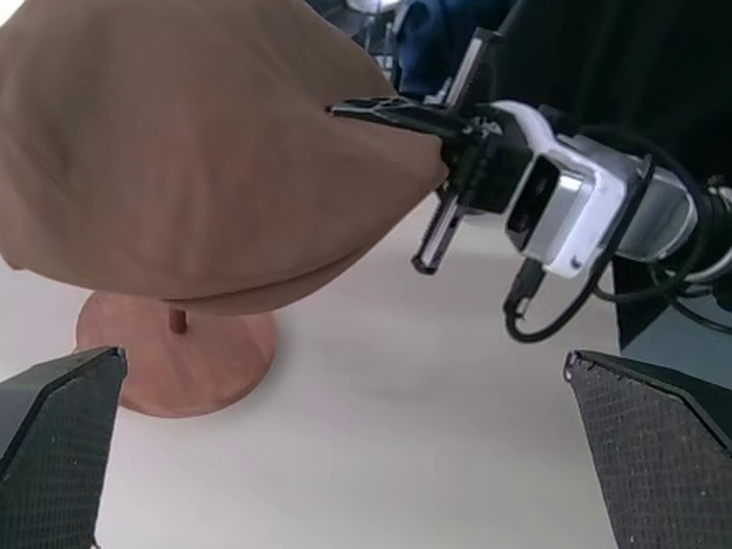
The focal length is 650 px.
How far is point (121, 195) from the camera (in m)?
0.264
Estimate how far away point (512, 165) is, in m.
0.322
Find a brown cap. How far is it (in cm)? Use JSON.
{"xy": [154, 147], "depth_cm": 26.0}
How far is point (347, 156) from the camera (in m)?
0.283
